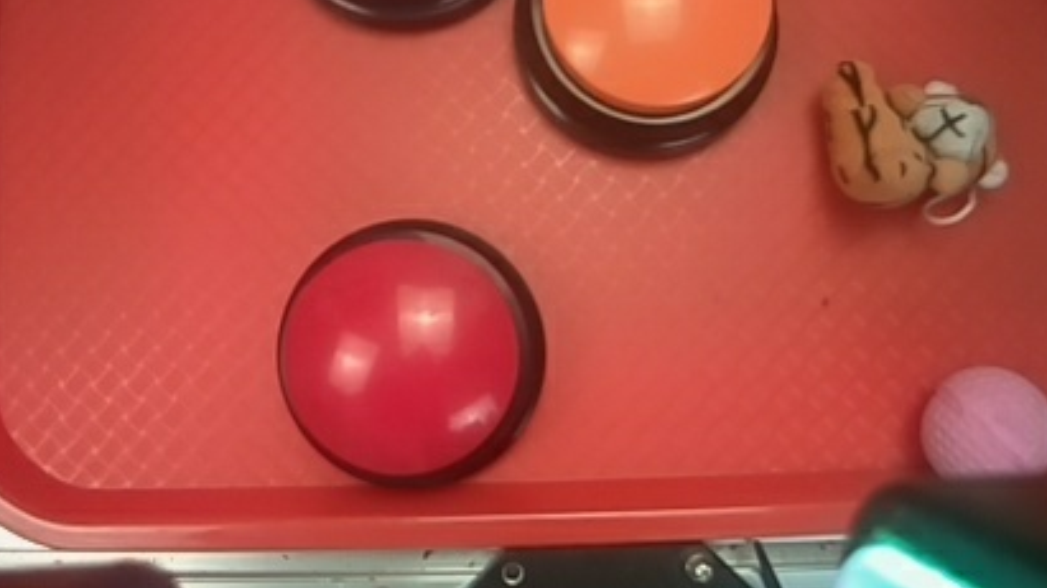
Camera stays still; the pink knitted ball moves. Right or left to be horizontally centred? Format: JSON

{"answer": "left"}

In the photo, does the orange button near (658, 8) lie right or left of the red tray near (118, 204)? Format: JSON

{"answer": "right"}

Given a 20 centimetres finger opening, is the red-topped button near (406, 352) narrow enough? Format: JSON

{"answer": true}

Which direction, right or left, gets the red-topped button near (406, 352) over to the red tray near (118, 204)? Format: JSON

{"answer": "left"}

